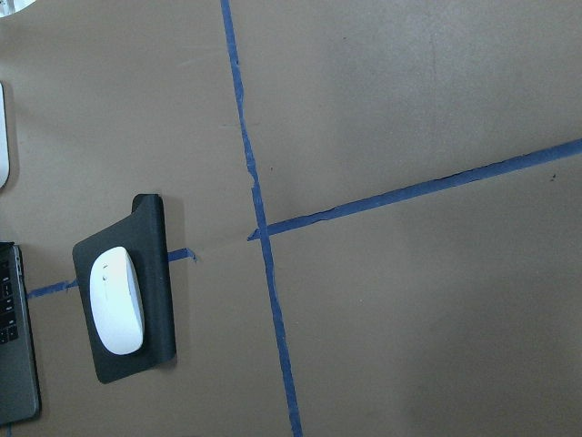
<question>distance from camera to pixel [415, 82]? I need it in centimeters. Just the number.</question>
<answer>36.0</answer>
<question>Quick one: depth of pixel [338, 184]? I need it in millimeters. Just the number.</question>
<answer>378</answer>
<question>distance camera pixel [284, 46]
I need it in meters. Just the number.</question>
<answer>0.415</answer>
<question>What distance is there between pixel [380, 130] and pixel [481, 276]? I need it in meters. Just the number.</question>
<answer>0.146</answer>
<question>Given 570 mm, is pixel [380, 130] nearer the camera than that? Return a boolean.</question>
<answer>True</answer>
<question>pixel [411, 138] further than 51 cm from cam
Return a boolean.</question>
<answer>False</answer>
